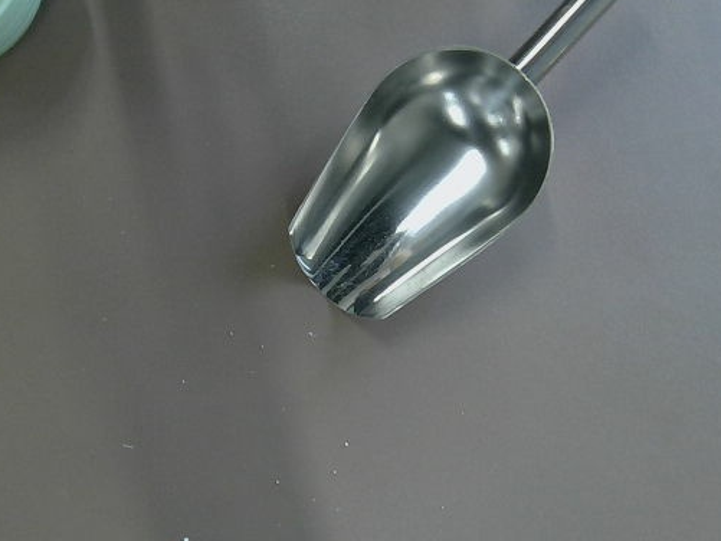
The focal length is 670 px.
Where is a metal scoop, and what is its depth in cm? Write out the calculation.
Location: (441, 161)
Edge pixels: (407, 62), (547, 167)
Apparent size = √((547 − 407)² + (167 − 62)²) = 175 px
Physical size ≈ 8.7 cm
Distance from the camera = focal length × physical size ÷ apparent size = 670 × 8.7 ÷ 175 = 33.3 cm
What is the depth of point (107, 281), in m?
0.372
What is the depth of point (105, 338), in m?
0.371
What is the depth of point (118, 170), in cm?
37.4
